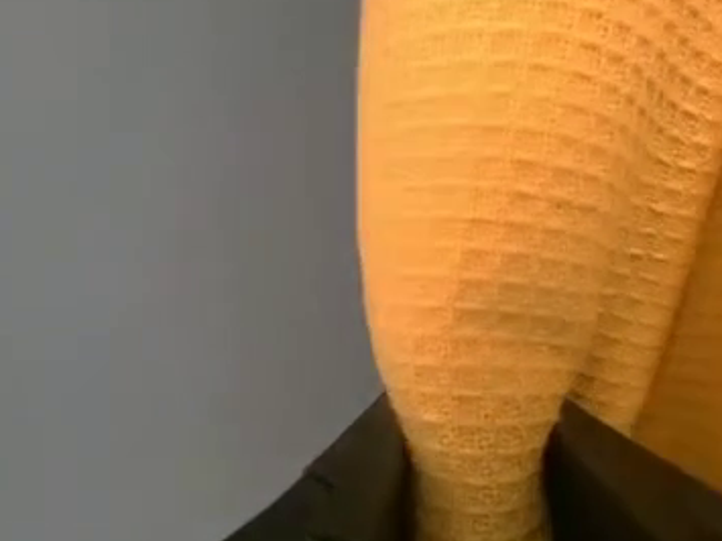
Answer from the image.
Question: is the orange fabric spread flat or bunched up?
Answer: bunched up

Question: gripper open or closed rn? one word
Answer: closed

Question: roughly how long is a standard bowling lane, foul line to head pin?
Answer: about 18 m (60 ft)

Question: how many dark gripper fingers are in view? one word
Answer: two

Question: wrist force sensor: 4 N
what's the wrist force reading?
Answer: 4 N

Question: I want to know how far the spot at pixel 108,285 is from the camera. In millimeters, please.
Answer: 167

